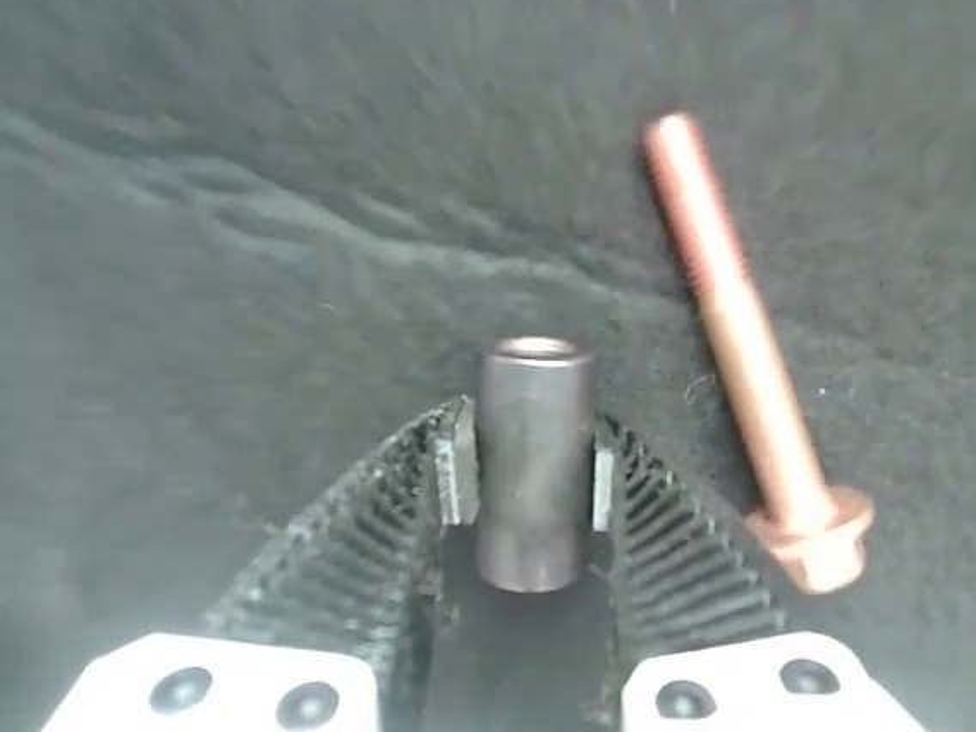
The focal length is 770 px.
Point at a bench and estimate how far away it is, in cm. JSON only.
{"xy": [260, 114], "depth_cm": 13.5}
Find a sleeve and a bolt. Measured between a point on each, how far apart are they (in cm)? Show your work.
Sleeve: pixel (535, 464), depth ~ 11.7 cm
Bolt: pixel (743, 356), depth ~ 12.4 cm
Difference in the image plane ~ 3.7 cm
Depth difference = 12.4 - 11.7 = 0.7 cm
Straight-line distance = sqrt(difference in the image plane**2 + depth difference**2) = sqrt(3.7**2 + 0.7**2) = 3.8 cm
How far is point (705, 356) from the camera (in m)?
0.132
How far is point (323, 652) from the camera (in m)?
0.080
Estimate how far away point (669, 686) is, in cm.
7.5
